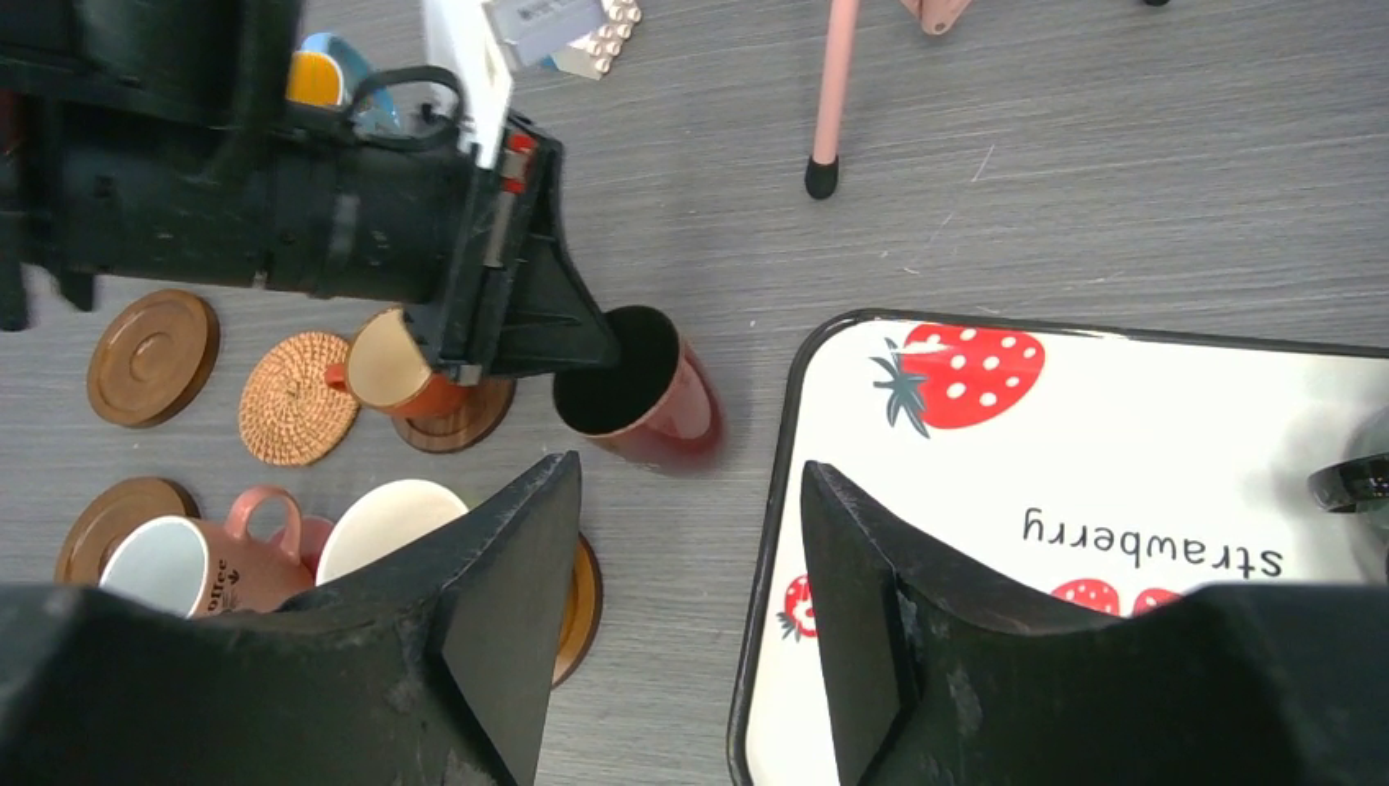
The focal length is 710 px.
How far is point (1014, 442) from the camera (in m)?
0.36
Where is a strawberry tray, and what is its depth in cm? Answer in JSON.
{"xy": [1101, 454], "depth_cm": 34.8}
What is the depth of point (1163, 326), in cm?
36.4
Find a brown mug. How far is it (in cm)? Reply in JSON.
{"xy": [644, 421], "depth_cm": 29.9}
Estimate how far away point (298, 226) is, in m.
0.22
